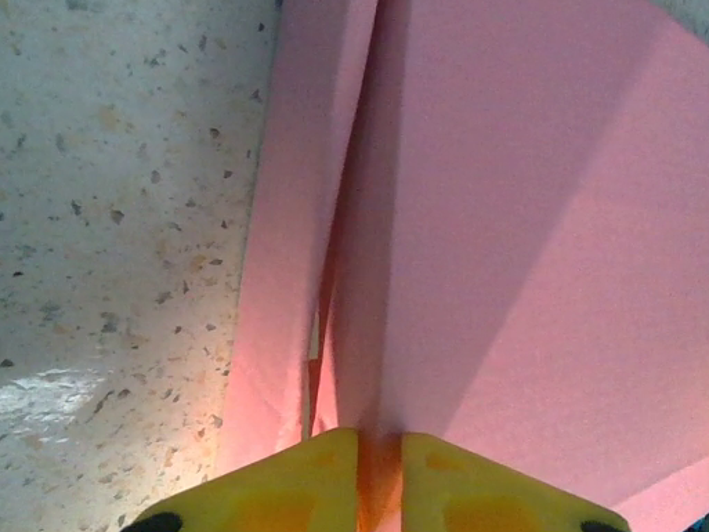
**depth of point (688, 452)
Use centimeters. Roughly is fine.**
Looks like 18 centimeters.

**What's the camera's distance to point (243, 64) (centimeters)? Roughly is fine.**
Somewhere near 10 centimeters.

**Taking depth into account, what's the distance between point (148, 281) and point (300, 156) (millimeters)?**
That's roughly 39 millimeters.

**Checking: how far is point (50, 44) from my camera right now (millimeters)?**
It's about 83 millimeters away.

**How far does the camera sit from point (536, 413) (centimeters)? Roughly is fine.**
It's roughly 12 centimeters from the lens.

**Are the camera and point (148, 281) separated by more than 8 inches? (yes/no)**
no

